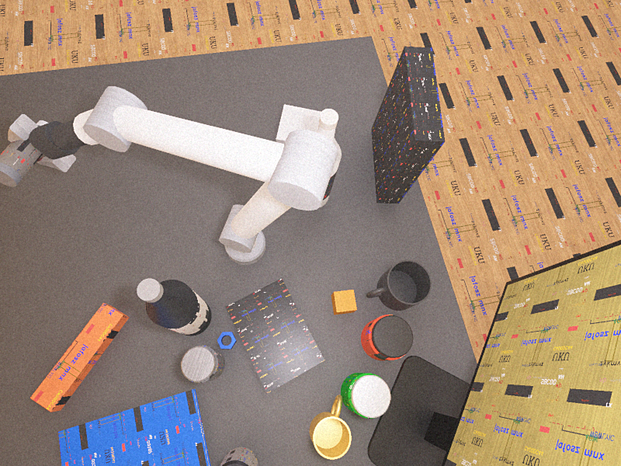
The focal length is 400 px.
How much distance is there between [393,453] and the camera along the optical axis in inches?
29.83

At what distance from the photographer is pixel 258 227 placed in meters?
0.65

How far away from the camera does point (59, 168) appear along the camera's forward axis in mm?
720

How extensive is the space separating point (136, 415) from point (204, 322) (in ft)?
0.67

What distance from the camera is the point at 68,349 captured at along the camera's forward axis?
0.74 metres

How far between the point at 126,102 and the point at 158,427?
565 mm

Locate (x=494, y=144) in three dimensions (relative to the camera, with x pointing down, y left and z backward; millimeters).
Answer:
(-435, -911, -1972)

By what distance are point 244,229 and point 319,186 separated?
0.870ft

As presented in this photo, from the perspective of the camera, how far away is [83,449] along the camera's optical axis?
0.71 metres

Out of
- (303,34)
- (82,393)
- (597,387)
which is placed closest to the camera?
(597,387)

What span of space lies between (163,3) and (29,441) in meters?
2.10

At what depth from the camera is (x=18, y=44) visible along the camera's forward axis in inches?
75.99

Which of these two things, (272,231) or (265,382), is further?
(272,231)

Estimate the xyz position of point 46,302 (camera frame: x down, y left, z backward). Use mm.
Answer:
(140, 531, -802)

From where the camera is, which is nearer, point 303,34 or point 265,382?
point 265,382

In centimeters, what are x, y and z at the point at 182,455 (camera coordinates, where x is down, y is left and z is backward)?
(40.1, 23.0, -71.9)

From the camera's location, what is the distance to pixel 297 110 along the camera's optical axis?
968 mm

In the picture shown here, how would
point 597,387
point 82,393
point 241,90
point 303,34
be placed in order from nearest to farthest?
point 597,387 < point 82,393 < point 241,90 < point 303,34

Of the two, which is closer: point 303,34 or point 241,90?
point 241,90

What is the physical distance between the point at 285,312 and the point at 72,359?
0.40 metres

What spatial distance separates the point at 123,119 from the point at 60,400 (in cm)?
52.2

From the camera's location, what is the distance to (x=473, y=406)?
63.3cm

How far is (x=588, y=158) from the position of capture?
1994mm
